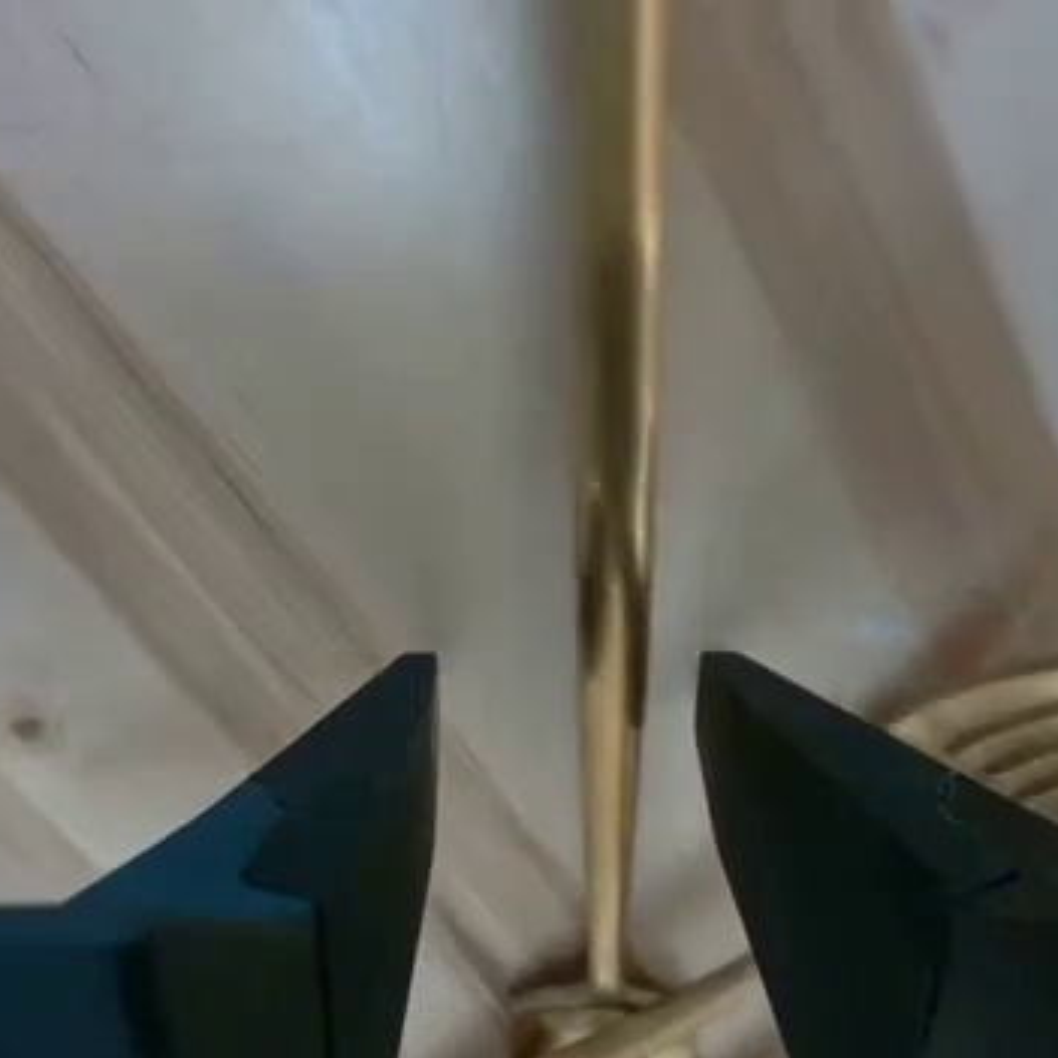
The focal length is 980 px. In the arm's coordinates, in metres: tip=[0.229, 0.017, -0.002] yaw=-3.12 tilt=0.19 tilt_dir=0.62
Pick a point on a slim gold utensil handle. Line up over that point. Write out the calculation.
Slim gold utensil handle: at (616, 453)
Going straight down, the gripper lands at: (596, 686)
Gap right in the image ~ 0.001 m
Gap up in the image ~ 0.029 m
Image right, in the arm's axes = (cos(yaw), sin(yaw)) = (cos(-3.12), sin(-3.12)) = (-1.000, -0.022)
Image up, in the arm's axes = (-sin(yaw), cos(yaw)) = (0.022, -1.000)
Move = gap right * image right + gap up * image up = 0.001 * (-1.000, -0.022) + 0.029 * (0.022, -1.000) = (0.000, -0.029) m
New position = tip + move = (0.229, 0.017) + (0.000, -0.029) = (0.229, -0.012) m
Length of the move = sqrt(0.000**2 + (-0.029)**2) = 0.029 m
Lined up before moving (within 0.02 m)? 0.029 >= 0.02, so no
